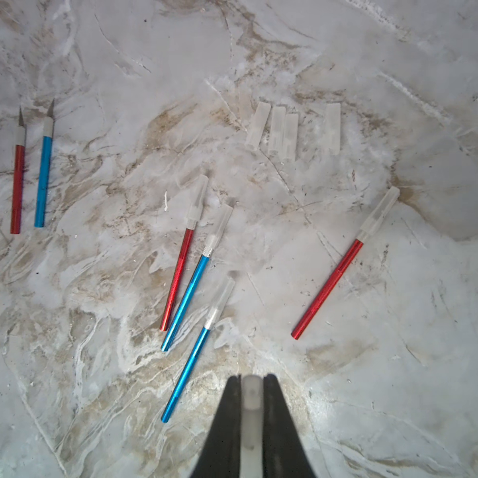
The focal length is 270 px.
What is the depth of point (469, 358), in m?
0.205
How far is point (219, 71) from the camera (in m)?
0.261
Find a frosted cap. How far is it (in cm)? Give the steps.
Location: (222, 294)
Endpoints: (207, 328), (229, 277)
Size in the image = √((229 - 207)² + (328 - 277)²) = 56 px
Real size ≈ 4.7 cm
Depth = focal length · real size / size in the image = 270 · 4.7 / 56 = 22.7 cm
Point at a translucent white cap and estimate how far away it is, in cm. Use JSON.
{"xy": [373, 221], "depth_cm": 21.6}
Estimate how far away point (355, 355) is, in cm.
22.2
